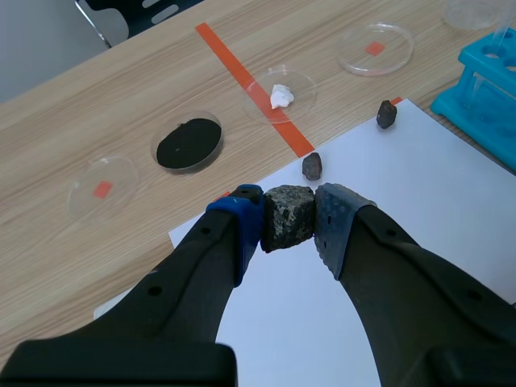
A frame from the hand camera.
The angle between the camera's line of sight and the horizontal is 57 degrees.
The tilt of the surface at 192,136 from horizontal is 3 degrees.
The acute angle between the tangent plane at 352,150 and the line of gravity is 89 degrees.
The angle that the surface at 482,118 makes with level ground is 1 degree.
